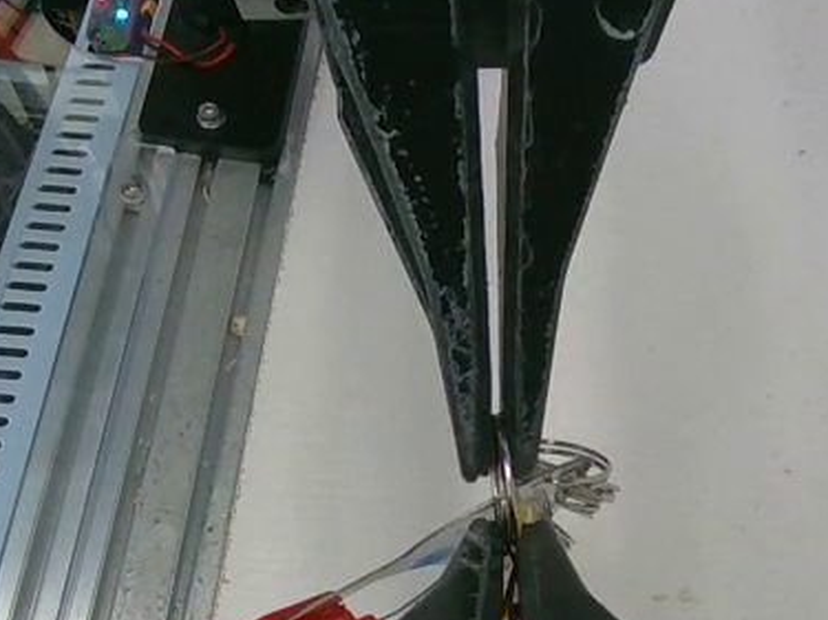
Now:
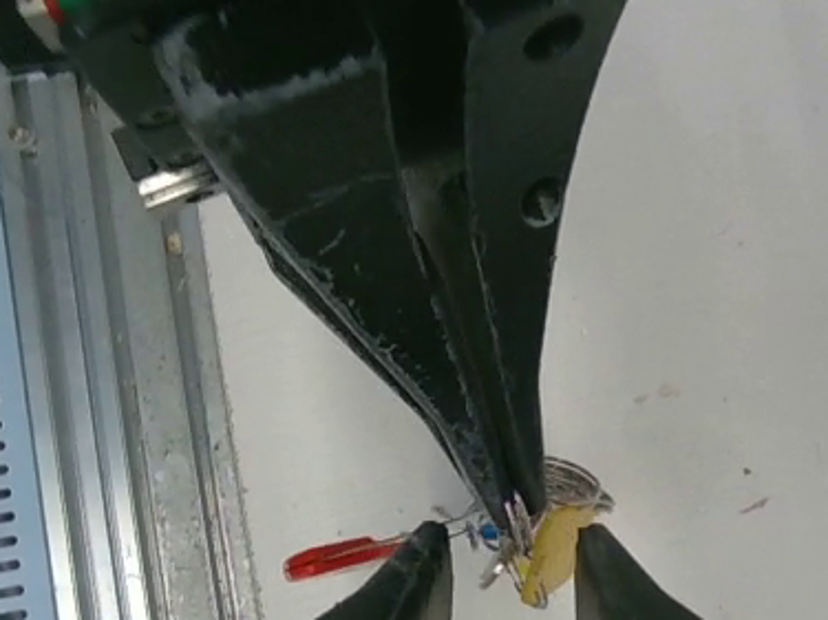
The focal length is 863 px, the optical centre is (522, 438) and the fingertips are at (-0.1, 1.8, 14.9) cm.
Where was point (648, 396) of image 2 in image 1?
[667, 596]
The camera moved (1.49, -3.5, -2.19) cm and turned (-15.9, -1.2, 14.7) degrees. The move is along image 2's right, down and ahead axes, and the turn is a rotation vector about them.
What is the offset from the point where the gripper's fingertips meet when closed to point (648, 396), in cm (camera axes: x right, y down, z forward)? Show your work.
Match in image 1: (667, 596)
Lens distortion: small
Without the rotation = (667, 596) rotated by (15.9, 1.2, -14.7) degrees = (689, 313)
Parallax in y = 313 - 396 = -83 px
Pixels from centre = 313 - 438 = -125 px
Depth = (focal length · move down - pixels from centre · move ahead) / parallax = (863 · (-3.5) - (-125) · (-2.19)) / (-83) = (-3020.5 - 273.75) / (-83) = -3294.25 / (-83) = 39.7 cm
Right of the camera = (x - centre x) · depth / focal length = (648 - 522) · 39.7 / 863 = 5.8 cm
Down from the camera = (y - centre y) · depth / focal length = (396 - 438) · 39.7 / 863 = -1.9 cm
Offset = (right, down, depth) - fingertips = (5.8, -1.9, 39.7) - (-0.1, 1.8, 14.9) = (5.9, -3.7, 24.8) cm
Between the fingers? no
